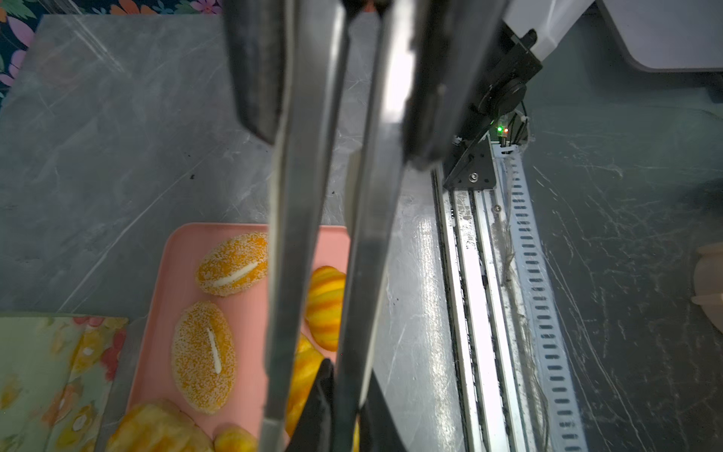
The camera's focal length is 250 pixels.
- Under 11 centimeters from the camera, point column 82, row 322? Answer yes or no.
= no
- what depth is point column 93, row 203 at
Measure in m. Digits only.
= 0.371
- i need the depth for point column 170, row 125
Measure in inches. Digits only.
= 16.2
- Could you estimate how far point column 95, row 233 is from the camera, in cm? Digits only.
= 35.9
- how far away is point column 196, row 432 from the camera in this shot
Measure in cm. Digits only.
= 27.3
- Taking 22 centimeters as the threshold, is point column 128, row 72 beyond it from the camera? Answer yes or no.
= yes
